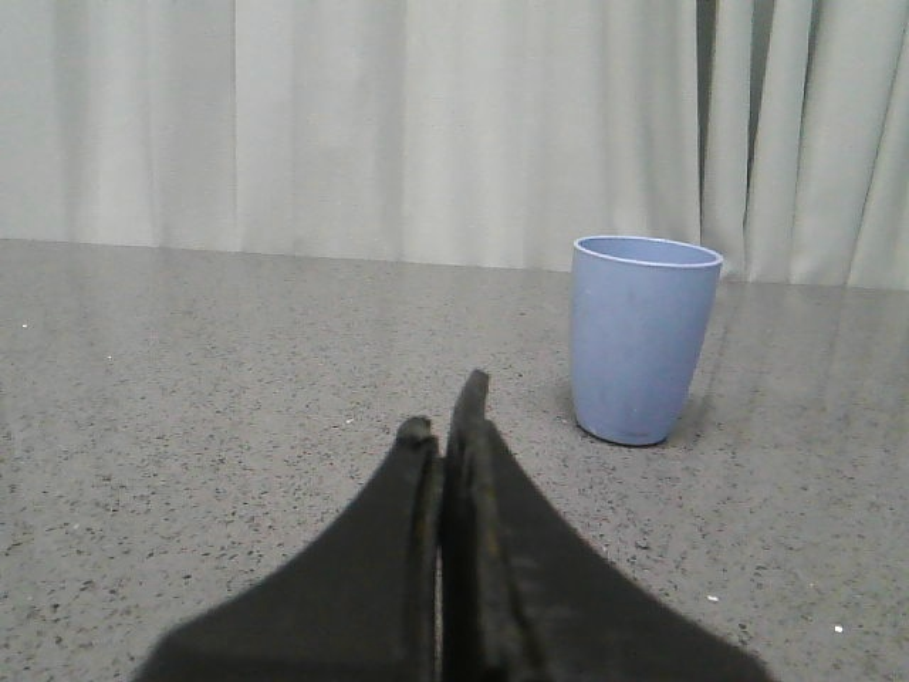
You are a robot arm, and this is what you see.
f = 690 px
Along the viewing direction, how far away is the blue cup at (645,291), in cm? ~34.7 centimetres
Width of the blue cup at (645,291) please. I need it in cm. ~6.6 centimetres
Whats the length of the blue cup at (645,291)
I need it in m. ~0.120 metres
